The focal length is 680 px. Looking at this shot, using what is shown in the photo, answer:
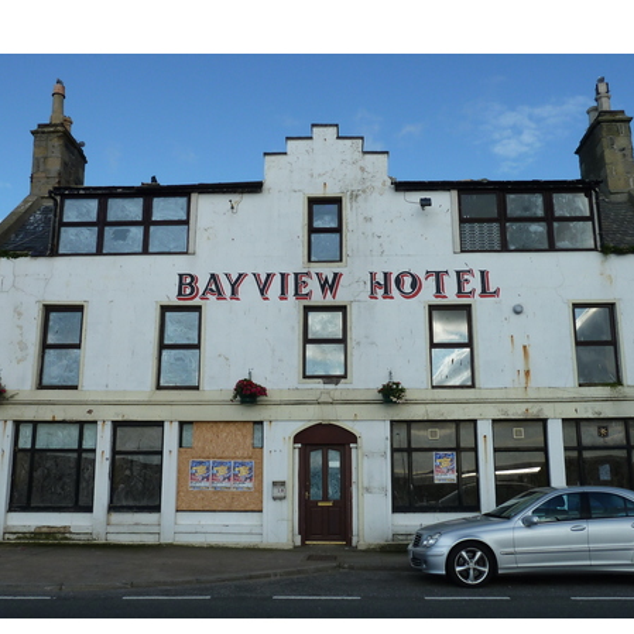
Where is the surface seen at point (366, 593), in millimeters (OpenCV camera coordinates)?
(747, 4181, 10149)

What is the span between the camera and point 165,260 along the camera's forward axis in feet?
53.5

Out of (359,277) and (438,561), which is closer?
(438,561)

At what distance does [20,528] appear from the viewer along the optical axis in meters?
15.1

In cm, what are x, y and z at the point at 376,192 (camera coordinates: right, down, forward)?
(142, -298, 1637)

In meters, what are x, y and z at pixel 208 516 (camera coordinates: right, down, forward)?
(-2.41, 4.41, 14.98)

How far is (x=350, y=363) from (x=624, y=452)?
20.9 ft

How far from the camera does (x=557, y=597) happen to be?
957 centimetres

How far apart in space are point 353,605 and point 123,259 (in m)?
10.3

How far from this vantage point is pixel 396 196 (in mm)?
16325

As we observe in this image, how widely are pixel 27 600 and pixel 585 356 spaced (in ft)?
39.9

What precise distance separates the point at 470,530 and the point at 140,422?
815 centimetres

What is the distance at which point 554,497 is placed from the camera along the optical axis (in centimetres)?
1085

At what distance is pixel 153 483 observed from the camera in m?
15.3

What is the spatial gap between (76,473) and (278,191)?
26.5ft

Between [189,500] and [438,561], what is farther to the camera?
[189,500]

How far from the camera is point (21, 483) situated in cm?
1544

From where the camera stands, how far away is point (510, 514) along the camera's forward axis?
35.8 ft

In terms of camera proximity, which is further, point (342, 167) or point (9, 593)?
point (342, 167)

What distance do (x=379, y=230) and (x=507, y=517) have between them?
25.1 ft

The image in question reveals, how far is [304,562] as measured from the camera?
1266cm
